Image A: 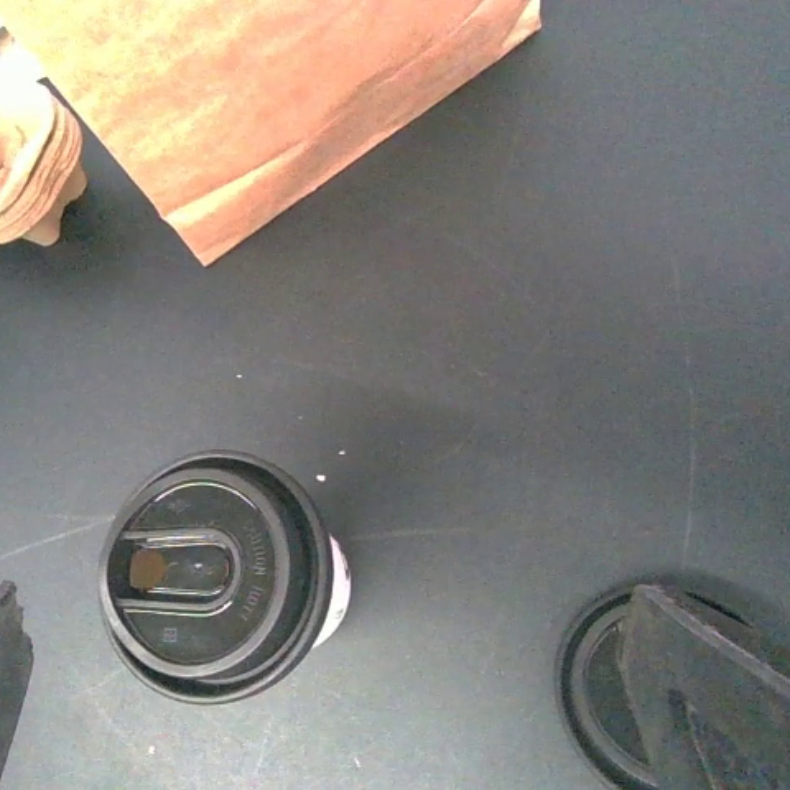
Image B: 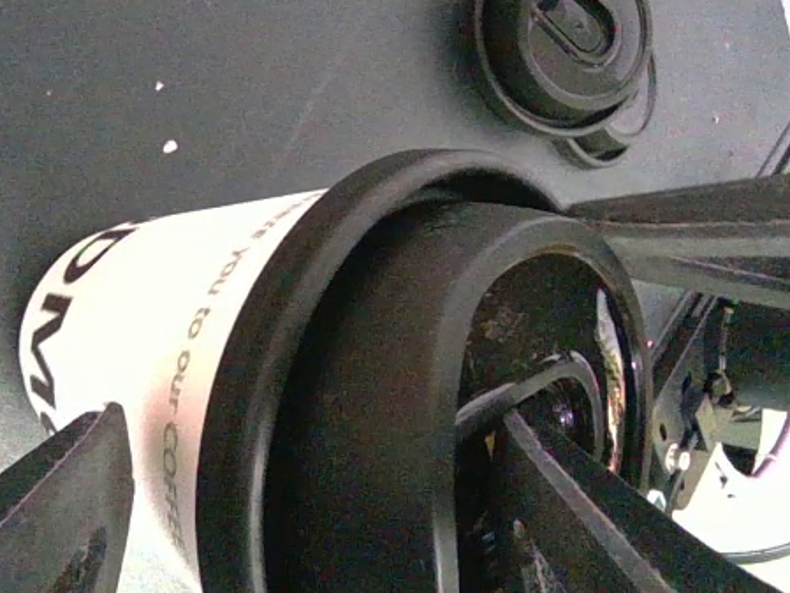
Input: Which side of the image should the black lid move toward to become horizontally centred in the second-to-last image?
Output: right
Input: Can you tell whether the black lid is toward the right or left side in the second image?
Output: right
